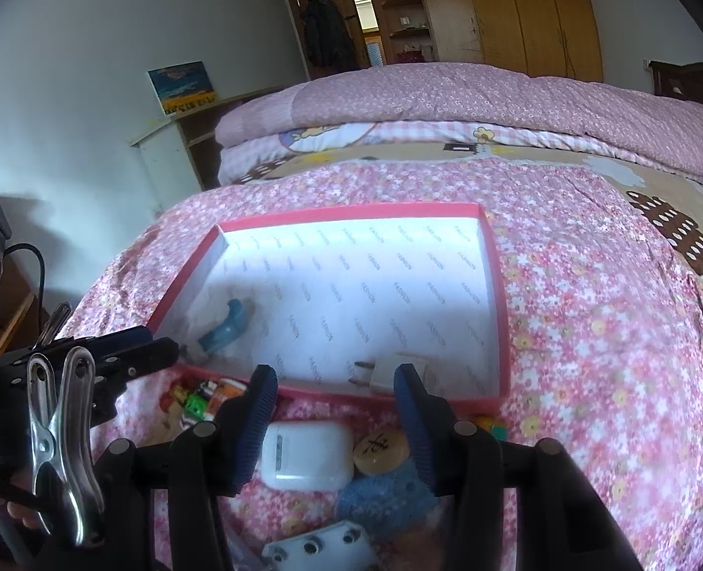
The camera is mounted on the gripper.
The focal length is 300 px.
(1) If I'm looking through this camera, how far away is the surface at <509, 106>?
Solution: 53 centimetres or so.
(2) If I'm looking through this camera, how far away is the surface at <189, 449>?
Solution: 6 centimetres or so.
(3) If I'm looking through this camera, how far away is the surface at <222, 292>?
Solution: 27 centimetres or so.
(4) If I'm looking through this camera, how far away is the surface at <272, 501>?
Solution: 14 centimetres or so.
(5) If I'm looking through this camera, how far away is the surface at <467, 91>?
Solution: 55 centimetres or so.
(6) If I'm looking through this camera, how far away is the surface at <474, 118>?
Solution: 57 centimetres or so.
